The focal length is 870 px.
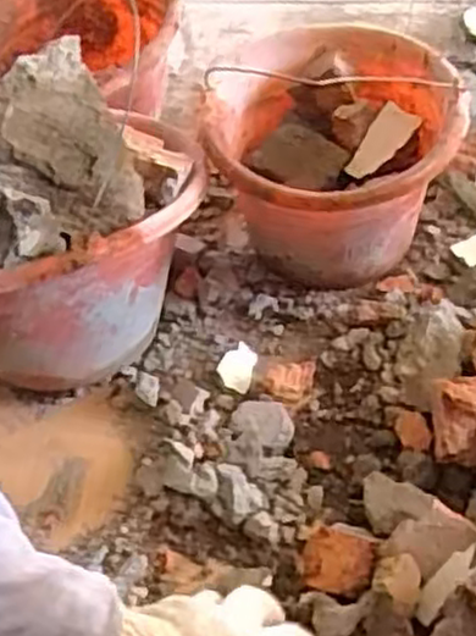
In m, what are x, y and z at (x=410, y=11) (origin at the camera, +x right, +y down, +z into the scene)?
(0.233, -0.414, 1.133)

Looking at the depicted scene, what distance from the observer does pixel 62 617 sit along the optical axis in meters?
0.40

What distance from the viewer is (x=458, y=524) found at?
56.2cm

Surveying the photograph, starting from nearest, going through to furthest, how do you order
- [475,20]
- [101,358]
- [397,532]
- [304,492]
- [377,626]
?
1. [377,626]
2. [397,532]
3. [304,492]
4. [101,358]
5. [475,20]

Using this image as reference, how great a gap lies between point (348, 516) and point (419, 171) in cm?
26.5

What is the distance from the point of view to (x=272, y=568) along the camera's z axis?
631 millimetres

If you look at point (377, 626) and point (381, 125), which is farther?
point (381, 125)

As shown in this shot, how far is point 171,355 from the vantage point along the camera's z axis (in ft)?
2.51

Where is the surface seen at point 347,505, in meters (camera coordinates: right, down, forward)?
(0.081, 0.137, 0.648)

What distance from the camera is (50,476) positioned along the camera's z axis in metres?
0.72

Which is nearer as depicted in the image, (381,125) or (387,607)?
(387,607)

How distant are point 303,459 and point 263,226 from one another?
0.20m

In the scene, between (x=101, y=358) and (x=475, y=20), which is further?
(x=475, y=20)

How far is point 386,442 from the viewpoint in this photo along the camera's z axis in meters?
0.68

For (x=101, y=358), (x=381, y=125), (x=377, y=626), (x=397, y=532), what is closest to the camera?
(x=377, y=626)

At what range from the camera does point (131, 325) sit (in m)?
0.73

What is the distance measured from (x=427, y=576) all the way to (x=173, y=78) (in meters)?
0.73

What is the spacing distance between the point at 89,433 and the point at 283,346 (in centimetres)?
17.9

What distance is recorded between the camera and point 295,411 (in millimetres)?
715

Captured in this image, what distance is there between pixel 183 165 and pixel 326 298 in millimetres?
188

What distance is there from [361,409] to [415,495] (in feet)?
0.33

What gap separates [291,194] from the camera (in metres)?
0.66

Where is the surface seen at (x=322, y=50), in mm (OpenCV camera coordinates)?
(80, -254, 806)
